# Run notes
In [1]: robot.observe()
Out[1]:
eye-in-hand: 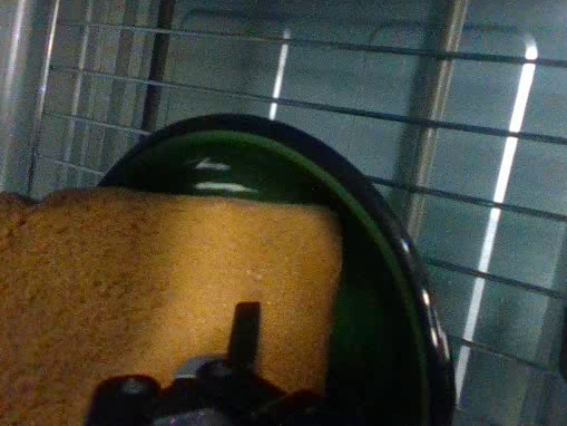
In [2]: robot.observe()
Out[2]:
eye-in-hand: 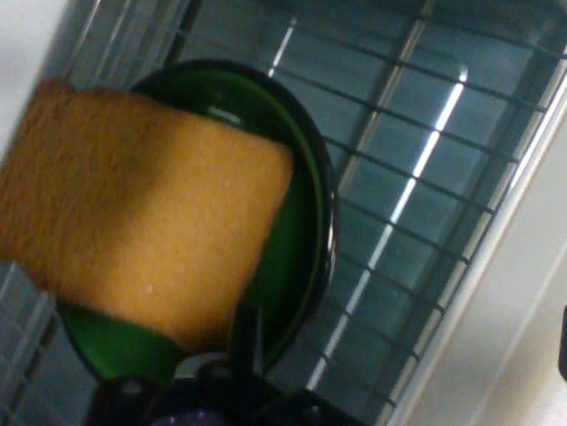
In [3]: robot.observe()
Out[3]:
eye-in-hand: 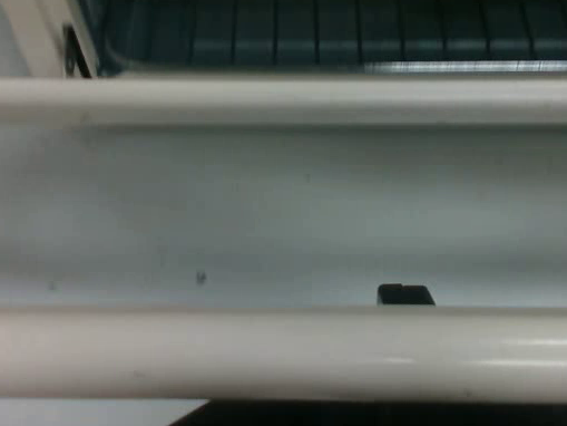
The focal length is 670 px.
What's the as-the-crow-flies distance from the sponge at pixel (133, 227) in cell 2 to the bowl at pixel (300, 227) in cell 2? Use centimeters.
7.6 cm
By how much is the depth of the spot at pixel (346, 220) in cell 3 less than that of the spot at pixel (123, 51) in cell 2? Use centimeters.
6.9 cm
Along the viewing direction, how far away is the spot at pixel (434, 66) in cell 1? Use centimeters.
27.2 cm
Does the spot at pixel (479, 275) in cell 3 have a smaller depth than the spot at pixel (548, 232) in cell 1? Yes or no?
No
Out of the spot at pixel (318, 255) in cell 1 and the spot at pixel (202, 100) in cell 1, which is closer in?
The spot at pixel (318, 255) in cell 1
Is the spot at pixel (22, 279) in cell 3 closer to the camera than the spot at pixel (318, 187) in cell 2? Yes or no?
No
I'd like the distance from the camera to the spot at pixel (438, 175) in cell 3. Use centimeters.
37.8 cm
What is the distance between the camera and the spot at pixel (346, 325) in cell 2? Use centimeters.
35.0 cm
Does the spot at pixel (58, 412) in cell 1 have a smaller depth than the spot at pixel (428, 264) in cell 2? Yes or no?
Yes
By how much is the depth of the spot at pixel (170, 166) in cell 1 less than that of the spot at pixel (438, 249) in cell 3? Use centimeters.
11.5 cm
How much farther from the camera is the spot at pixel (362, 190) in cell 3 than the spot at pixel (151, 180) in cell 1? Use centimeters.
12.9 cm
